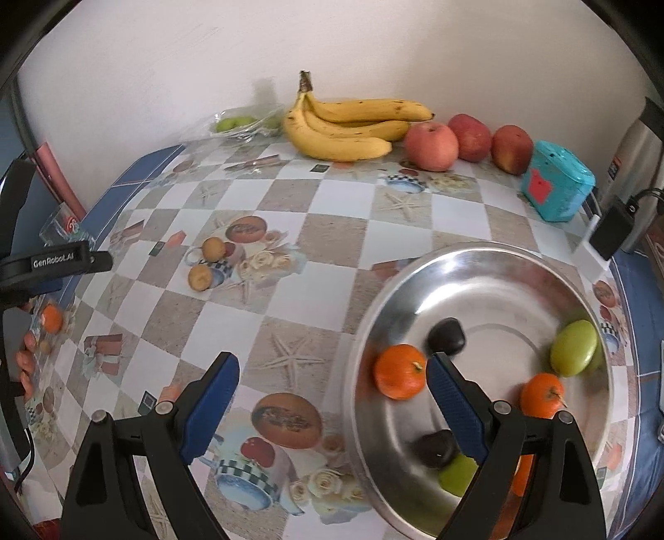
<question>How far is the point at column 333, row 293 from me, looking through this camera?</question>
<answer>21.3 centimetres</answer>
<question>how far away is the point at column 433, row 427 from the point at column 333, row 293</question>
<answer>13.3 centimetres</answer>
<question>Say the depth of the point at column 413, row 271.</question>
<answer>17.7 centimetres</answer>
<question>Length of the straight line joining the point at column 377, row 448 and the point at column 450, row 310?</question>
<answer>12.0 centimetres</answer>
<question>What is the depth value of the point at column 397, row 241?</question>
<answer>23.4 centimetres</answer>
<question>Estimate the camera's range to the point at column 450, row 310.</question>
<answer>18.9 centimetres</answer>
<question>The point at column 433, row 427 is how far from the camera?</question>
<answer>14.5 centimetres</answer>
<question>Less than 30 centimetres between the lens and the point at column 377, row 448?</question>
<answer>yes</answer>
